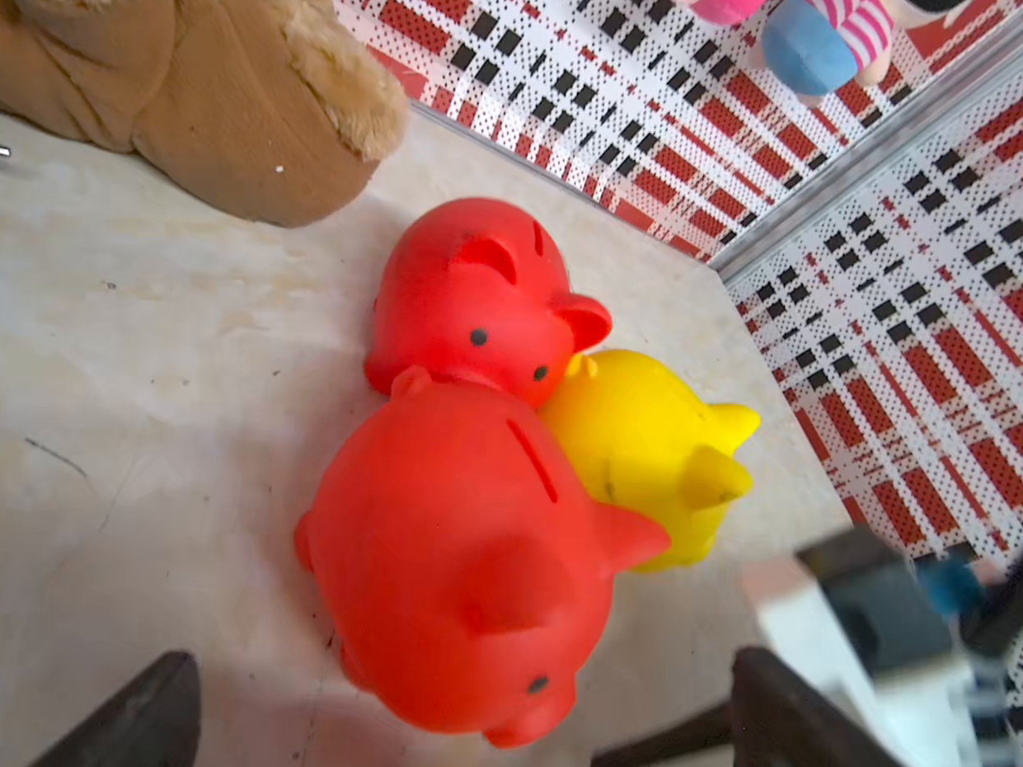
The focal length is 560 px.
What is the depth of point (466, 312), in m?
0.247
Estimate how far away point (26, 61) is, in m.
0.212
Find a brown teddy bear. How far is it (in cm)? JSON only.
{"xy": [77, 24], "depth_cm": 19.1}
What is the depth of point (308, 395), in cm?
27.5
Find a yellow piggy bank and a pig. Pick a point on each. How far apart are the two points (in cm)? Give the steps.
Yellow piggy bank: pixel (648, 443), depth ≈ 28.5 cm
Pig: pixel (462, 549), depth ≈ 16.9 cm
Difference in the image plane ≈ 9.7 cm
Depth difference = 28.5 - 16.9 = 11.6 cm
Straight-line distance = √(difference in the image plane² + depth difference²) = √(9.7² + 11.6²) = 15.1 cm
